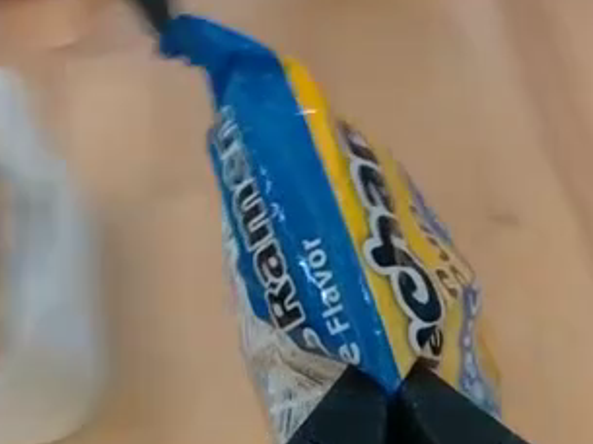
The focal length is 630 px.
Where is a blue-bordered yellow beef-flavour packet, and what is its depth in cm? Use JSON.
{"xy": [350, 279], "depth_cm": 10.0}
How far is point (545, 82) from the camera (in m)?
0.31
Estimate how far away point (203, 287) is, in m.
0.28
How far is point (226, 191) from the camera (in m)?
0.12
